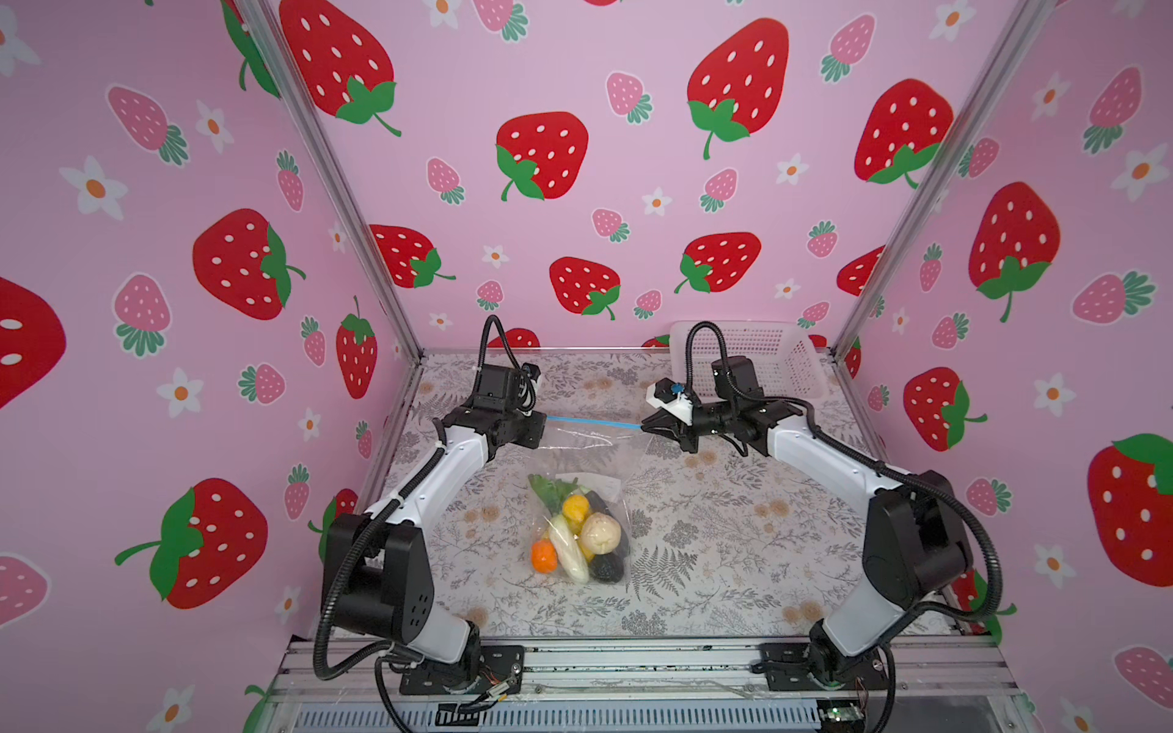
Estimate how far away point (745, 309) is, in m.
1.17
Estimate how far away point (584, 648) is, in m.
0.79
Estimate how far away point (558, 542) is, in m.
0.81
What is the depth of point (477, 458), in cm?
60.1
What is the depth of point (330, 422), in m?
0.85
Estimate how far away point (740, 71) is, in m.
0.78
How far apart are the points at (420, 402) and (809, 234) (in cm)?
101.6
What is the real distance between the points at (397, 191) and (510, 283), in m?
0.31
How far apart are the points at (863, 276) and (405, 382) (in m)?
1.22
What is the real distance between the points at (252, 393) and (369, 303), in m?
0.41
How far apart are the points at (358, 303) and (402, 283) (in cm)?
13.6
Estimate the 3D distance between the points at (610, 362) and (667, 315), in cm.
19.9
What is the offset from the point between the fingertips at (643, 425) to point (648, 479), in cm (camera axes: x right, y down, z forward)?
2.4, 13.1, 15.3
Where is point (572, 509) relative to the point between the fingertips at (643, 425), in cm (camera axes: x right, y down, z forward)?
-13.5, 15.8, 0.0
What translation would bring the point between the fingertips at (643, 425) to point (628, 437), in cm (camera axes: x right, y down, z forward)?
-1.6, 4.3, 22.2
